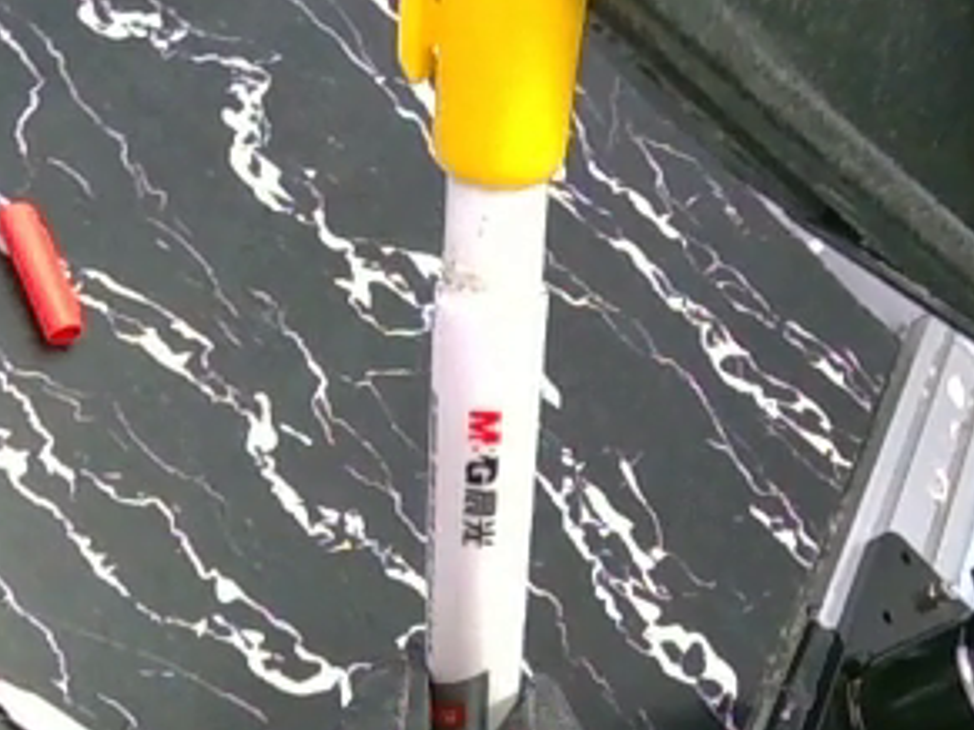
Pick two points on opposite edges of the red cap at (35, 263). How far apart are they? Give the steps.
Actual size: about 4.5 cm
Opposite edges: (9, 202), (71, 343)
Apparent size = sqrt((71 - 9)^2 + (343 - 202)^2) = 154 px
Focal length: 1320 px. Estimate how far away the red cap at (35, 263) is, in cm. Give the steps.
Depth = focal length * actual size / apparent size = 1320 * 4.5 / 154 = 38.6 cm
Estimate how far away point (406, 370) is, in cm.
45.7
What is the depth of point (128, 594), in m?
0.358
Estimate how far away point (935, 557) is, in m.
0.603
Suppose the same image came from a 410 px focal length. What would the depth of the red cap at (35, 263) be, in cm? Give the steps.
Depth = focal length * actual size / apparent size = 410 * 4.5 / 154 = 12.0 cm
